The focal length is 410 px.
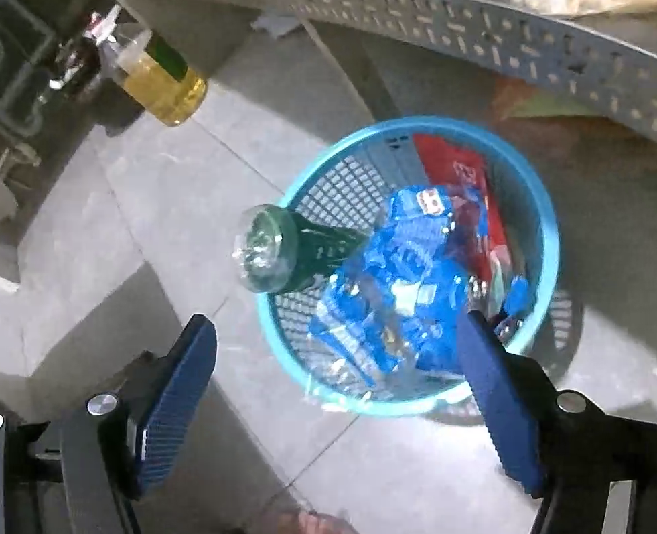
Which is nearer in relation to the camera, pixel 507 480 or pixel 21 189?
pixel 507 480

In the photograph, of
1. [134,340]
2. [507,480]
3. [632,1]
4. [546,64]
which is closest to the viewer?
[632,1]

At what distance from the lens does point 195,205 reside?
0.79 m

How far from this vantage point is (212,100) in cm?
90.5

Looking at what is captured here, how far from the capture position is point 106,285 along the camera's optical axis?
34.01 inches

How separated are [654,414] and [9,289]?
167.6cm

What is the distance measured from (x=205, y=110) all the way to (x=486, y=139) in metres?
0.79

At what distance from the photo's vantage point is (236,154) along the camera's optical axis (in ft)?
2.57

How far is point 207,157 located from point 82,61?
534mm

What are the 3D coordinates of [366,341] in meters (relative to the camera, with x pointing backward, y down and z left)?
(-0.314, 0.057, -0.029)

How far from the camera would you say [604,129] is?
0.42 meters

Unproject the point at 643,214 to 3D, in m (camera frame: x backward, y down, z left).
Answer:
(-0.387, -0.052, -0.376)

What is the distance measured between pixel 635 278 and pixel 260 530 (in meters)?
0.58

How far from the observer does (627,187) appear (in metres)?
0.40

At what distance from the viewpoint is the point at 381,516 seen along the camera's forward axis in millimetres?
437

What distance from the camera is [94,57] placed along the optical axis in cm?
89.9

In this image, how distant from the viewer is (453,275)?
0.912 ft

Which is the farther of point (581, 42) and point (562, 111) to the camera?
point (562, 111)

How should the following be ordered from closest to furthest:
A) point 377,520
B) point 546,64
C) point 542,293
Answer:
1. point 546,64
2. point 542,293
3. point 377,520

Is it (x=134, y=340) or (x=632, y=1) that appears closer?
(x=632, y=1)

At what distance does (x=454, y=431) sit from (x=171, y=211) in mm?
686

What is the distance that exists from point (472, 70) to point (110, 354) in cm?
87.7

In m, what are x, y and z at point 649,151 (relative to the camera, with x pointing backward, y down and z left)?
(-0.391, -0.133, -0.406)
